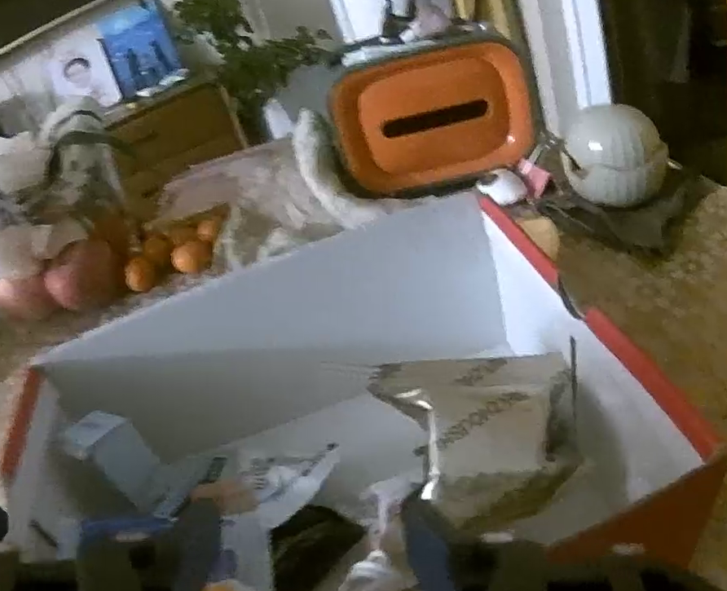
the small pale-blue carton @ (x=111, y=433) z distance from camera: 29.1 cm.
estimated depth of the silver foil pouch @ (x=494, y=441): 22.5 cm.
estimated 3D distance, the silver foil pouch @ (x=494, y=441) to the orange tissue holder @ (x=433, y=127): 37.7 cm.
